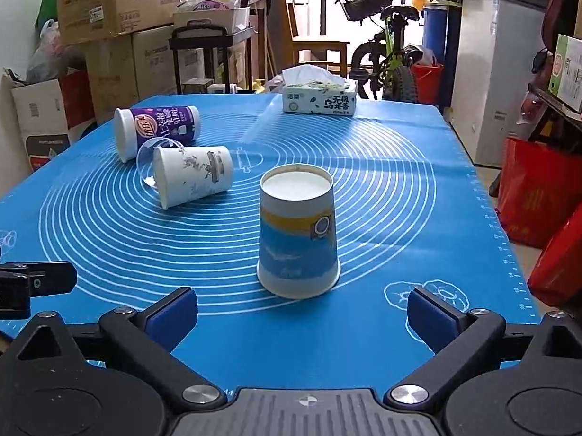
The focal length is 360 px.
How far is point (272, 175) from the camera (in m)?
0.258
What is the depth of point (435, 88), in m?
2.030
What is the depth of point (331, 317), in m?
0.255
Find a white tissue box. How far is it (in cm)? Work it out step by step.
Location: (331, 99)
Edge pixels: (282, 97), (356, 97)
Apparent size = 356 - 282 = 74 px
Physical size ~ 13.4 cm
Distance from the camera = focal length * physical size / apparent size = 360 * 13.4 / 74 = 65.2 cm
